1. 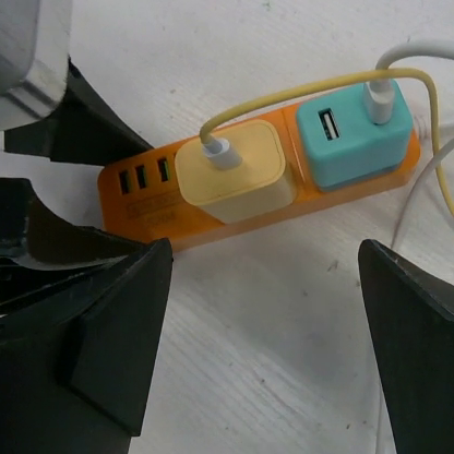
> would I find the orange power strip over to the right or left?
left
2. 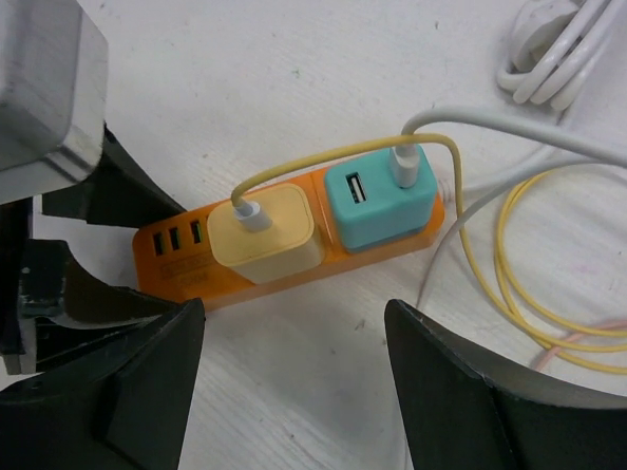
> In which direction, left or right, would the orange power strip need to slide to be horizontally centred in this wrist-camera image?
right
